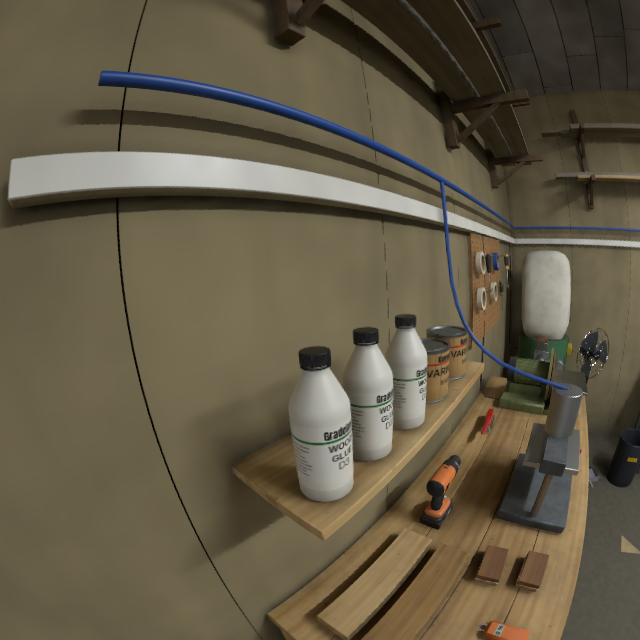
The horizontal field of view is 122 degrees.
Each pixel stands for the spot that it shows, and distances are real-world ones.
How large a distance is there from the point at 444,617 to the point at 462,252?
4.454 ft

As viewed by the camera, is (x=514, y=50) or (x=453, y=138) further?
(x=514, y=50)

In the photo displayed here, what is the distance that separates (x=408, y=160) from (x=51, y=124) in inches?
30.55

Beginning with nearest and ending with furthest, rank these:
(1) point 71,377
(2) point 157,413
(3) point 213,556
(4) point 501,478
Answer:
(1) point 71,377
(2) point 157,413
(3) point 213,556
(4) point 501,478

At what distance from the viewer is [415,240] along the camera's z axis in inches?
34.39

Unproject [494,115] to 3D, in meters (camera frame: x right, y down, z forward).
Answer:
(0.858, -1.006, 1.061)

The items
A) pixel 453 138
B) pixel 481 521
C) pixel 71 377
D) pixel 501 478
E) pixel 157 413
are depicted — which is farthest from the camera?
pixel 453 138

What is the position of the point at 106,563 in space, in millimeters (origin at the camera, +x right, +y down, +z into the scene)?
(-343, 391, 280)

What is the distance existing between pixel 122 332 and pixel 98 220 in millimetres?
149

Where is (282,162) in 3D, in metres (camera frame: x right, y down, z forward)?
(-0.068, -0.287, 0.493)

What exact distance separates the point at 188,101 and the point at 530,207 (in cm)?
296.3

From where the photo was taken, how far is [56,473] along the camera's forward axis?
0.252m

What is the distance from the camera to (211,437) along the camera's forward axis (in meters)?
0.434

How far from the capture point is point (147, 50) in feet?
0.899

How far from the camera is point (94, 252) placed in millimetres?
294

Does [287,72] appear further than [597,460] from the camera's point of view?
No

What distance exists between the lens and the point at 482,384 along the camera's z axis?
1740 mm

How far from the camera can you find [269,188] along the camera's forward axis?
0.433 meters

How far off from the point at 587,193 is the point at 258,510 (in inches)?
124.35

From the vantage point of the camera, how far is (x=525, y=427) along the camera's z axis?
1.221 meters

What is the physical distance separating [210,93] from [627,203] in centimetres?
318.0

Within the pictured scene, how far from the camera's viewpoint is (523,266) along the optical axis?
197.9 cm

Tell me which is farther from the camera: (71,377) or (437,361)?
(437,361)
